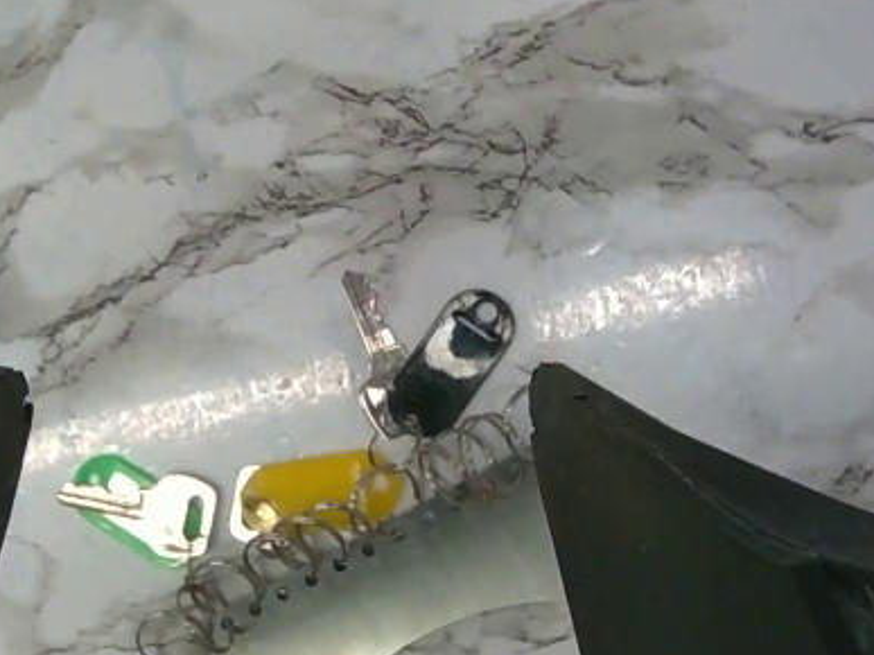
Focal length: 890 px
If this photo were flipped horizontally, which side of the black-tagged key at (450, 360) would the yellow tag at (312, 493) appear on, right or left?
Answer:
right
Should a gripper that must stay clear of the yellow tag at (312, 493) avoid moving left from the black-tagged key at (450, 360), as seen by the camera?
Answer:
yes
Nudging the green-tagged key at (141, 500) sideways with fingers on its left side in the camera's view: away from the gripper or toward the gripper?
Answer:
toward the gripper
